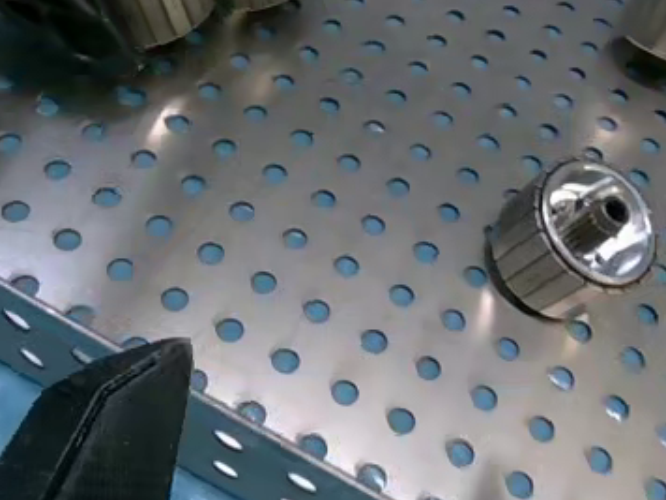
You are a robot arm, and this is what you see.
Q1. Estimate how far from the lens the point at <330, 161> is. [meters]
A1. 0.211 m

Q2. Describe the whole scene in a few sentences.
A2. A shiny grey sheet with rows of round holes fills most of the view, with blue showing through the holes. A silvery ridged cylindrical part lies on it at the right, and other objects are partly visible along the top edge. A dark pointed gripper finger reaches in from the lower left, near the sheet's raised edge.

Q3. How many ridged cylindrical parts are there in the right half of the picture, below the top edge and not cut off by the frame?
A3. Just one

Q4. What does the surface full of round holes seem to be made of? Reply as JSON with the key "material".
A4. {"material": "metal"}

